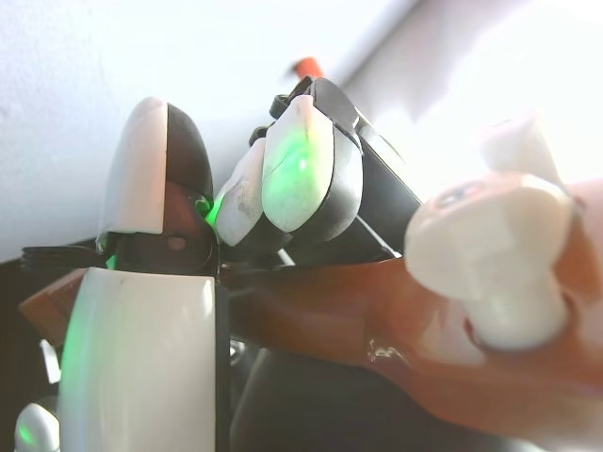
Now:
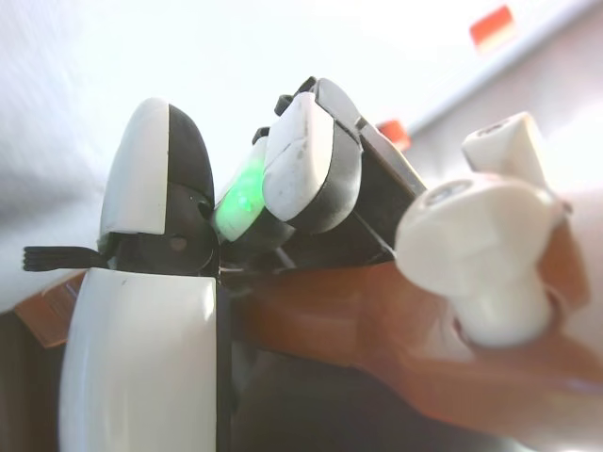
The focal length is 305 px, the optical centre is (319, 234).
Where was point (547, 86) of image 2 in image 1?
[455, 19]
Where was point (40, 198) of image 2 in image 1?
out of view
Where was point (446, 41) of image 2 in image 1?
out of view
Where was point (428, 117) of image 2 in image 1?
[356, 65]
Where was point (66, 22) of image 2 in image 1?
out of view
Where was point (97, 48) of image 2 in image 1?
out of view
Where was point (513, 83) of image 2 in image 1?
[426, 21]
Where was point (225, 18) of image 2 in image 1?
out of view
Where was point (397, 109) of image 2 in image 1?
[316, 51]
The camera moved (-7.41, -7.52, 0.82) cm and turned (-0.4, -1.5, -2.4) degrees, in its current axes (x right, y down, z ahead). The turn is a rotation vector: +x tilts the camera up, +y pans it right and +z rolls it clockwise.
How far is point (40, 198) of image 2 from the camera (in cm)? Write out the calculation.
In image 1: out of view, so can't triangulate
Estimated depth ≈ 22.2 cm
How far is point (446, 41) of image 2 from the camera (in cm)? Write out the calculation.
In image 1: out of view, so can't triangulate
Estimated depth ≈ 25.2 cm
